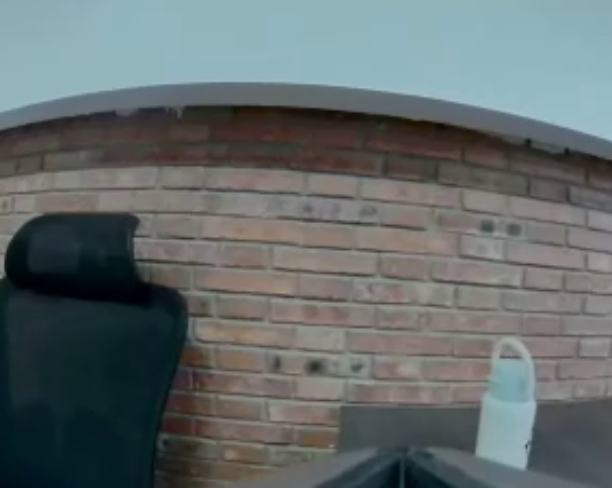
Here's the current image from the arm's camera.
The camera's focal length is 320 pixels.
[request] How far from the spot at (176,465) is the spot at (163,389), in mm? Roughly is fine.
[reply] 320
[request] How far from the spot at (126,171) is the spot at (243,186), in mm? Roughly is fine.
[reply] 321
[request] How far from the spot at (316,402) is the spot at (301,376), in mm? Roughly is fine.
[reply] 69
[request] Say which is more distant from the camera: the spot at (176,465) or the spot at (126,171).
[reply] spot at (126,171)
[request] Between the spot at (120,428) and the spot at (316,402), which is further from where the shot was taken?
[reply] spot at (316,402)
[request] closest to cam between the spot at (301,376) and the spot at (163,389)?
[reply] spot at (163,389)
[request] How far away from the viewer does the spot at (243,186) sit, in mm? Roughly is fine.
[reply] 778
